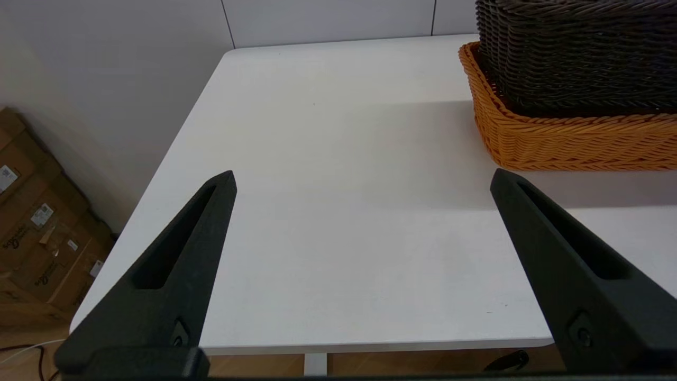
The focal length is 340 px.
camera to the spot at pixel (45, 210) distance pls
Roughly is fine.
Around 0.89 m

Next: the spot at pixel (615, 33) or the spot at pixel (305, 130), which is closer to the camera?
The spot at pixel (615, 33)

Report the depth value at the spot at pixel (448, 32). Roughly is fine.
Around 0.68 m

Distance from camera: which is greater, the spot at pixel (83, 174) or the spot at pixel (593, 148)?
The spot at pixel (83, 174)

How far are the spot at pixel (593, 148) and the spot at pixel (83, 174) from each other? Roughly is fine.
Around 1.15 m

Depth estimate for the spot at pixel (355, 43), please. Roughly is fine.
Around 0.67 m

